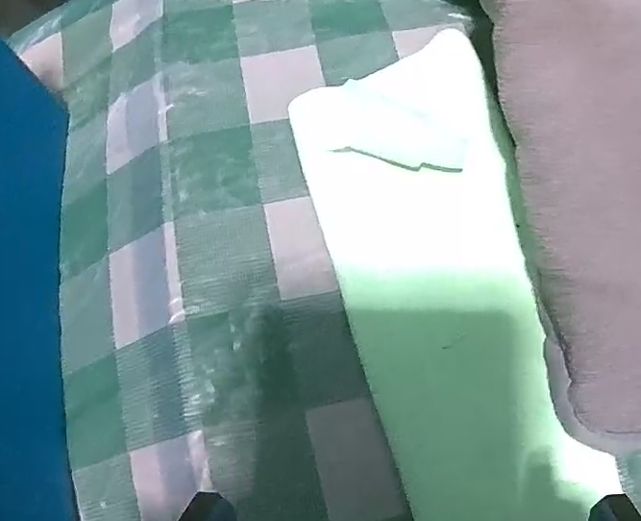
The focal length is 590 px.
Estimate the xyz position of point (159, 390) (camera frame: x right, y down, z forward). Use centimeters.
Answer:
(-5.0, 3.8, 17.3)

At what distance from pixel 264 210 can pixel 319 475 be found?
0.09 m

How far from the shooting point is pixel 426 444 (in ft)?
0.51

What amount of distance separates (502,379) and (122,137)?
164mm

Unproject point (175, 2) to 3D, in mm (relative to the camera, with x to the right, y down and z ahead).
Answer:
(-67, -115, 239)

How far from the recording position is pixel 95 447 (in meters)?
0.18

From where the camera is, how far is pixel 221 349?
173 millimetres

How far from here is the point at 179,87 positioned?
217 millimetres

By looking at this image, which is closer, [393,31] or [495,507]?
[495,507]

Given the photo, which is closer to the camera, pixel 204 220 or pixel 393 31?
pixel 204 220

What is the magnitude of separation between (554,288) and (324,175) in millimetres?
83

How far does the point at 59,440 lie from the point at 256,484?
0.243 feet

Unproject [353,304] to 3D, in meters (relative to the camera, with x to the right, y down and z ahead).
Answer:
(0.010, 0.013, 0.176)

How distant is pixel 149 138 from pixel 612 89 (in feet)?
0.52

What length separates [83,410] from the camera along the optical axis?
0.18 meters

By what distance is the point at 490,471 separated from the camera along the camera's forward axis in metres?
0.15

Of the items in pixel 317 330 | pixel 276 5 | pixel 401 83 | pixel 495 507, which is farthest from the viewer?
pixel 276 5

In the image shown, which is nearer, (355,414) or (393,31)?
(355,414)

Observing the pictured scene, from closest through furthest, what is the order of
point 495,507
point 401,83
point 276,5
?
point 495,507
point 401,83
point 276,5

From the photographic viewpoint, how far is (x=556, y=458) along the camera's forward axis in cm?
15.2

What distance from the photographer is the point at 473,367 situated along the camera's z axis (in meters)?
0.17

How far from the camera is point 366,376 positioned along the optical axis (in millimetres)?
167
